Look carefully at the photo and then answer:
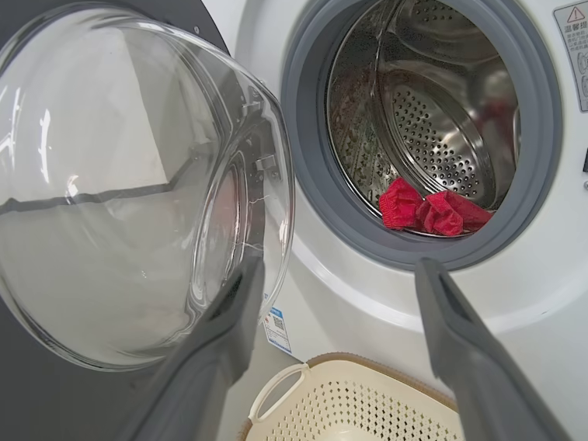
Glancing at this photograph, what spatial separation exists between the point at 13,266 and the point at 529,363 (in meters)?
0.46

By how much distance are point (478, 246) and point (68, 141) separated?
0.37 m

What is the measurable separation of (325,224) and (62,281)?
0.37 m

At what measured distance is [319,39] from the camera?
0.45 m

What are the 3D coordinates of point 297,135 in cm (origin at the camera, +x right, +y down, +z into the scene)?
(0.4, -11.2, 51.3)

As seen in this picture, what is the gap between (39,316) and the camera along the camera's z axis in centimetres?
23.3

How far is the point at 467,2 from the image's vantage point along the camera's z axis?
0.32m

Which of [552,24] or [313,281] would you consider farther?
[313,281]

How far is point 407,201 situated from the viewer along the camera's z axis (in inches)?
21.37

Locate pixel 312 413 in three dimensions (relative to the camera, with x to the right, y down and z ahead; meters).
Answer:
(0.028, 0.307, 0.589)

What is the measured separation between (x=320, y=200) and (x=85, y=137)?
34.4cm

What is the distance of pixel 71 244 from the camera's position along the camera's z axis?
23.8 centimetres

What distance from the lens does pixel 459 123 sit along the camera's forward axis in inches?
28.47

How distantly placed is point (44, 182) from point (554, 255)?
41.0 centimetres

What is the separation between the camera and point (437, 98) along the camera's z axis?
0.74 m

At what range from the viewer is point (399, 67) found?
2.509 feet

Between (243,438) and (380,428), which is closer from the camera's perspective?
(243,438)

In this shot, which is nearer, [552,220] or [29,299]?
[29,299]

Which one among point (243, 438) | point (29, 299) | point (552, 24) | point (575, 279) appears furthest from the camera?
point (243, 438)

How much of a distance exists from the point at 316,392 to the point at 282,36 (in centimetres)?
51.1

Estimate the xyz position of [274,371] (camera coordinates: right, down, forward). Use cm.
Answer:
(-4.0, 30.5, 76.0)

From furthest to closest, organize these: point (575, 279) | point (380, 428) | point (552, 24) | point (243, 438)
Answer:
point (380, 428)
point (243, 438)
point (575, 279)
point (552, 24)

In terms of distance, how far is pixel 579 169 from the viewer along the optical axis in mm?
303
